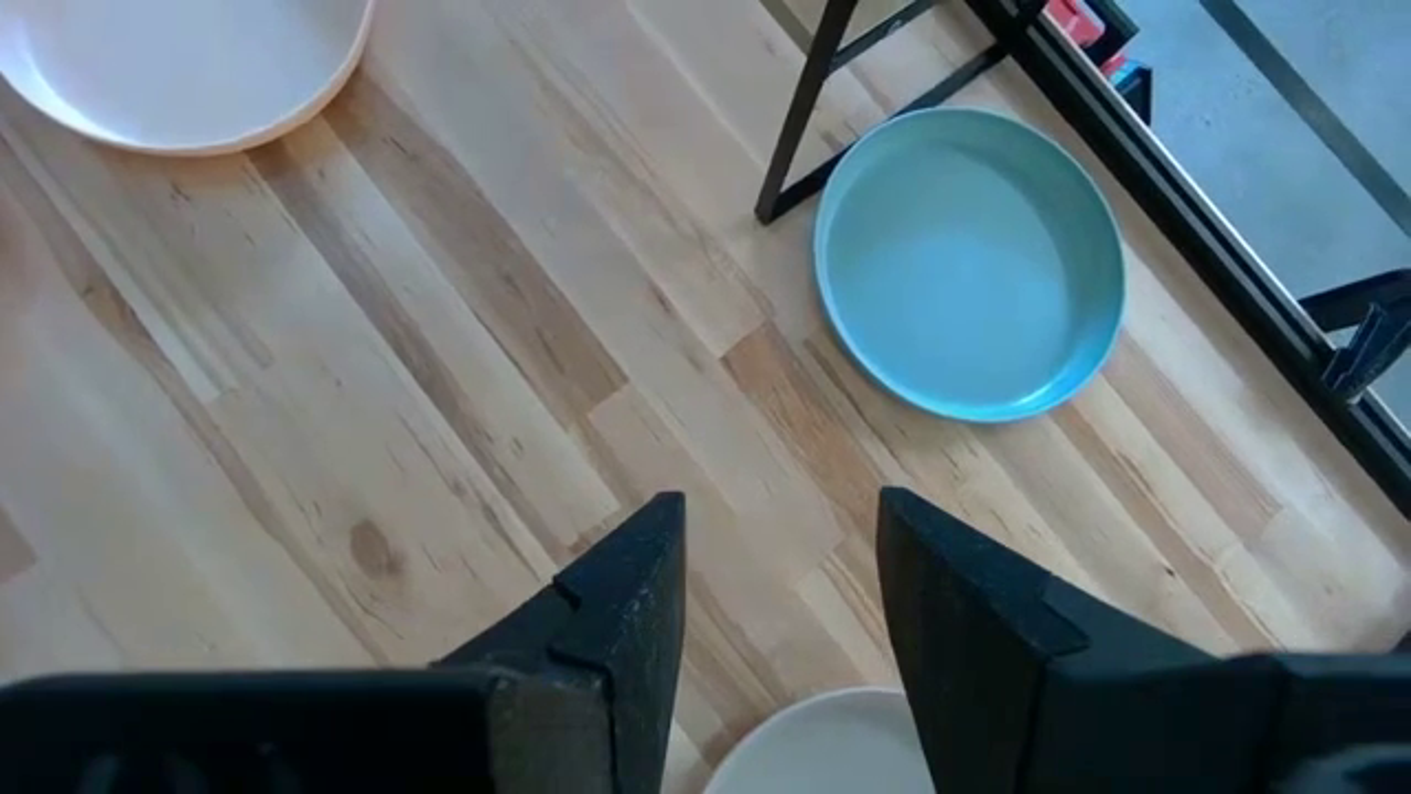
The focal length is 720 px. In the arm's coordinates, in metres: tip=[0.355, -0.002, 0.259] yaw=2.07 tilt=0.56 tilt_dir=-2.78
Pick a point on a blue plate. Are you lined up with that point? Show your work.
Blue plate: pixel (966, 243)
Where the gripper would land: (696, 535)
Error right in the image ~ 0.159 m
Error up in the image ~ 0.170 m
Image right, in the arm's axes = (cos(yaw), sin(yaw)) = (cos(2.07), sin(2.07)) = (-0.479, 0.878)
Image up, in the arm's axes = (-sin(yaw), cos(yaw)) = (-0.878, -0.479)
Move = error right * image right + error up * image up = 0.159 * (-0.479, 0.878) + 0.170 * (-0.878, -0.479) = (-0.225, 0.058) m
Goal = tip + move = (0.355, -0.002) + (-0.225, 0.058) = (0.130, 0.056) m
Length of the move = sqrt((-0.225)**2 + 0.058**2) = 0.232 m
Lined up (within 0.02 m)? 0.232 >= 0.02, so no
